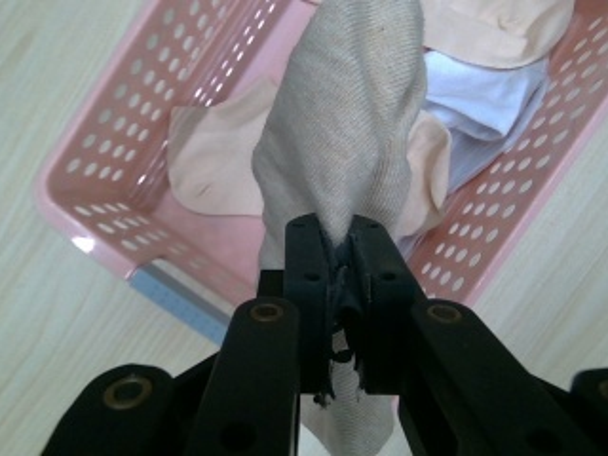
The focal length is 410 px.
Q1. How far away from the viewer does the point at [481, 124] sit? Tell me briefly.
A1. The point at [481, 124] has a depth from the camera of 9.7 in.

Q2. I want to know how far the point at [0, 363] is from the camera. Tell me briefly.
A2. The range from the camera to the point at [0, 363] is 11.5 in.

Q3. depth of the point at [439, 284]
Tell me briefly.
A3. The point at [439, 284] is at a depth of 9.1 in.

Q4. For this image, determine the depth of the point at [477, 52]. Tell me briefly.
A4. In this image, the depth of the point at [477, 52] is roughly 10.4 in.

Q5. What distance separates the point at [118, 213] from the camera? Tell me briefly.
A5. The camera sees the point at [118, 213] at a depth of 9.5 in.

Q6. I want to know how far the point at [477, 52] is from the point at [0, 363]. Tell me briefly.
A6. The distance of the point at [477, 52] from the point at [0, 363] is about 15.5 in.

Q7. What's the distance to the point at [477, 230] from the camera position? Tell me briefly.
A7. The estimated depth of the point at [477, 230] from the camera is 9.1 in.

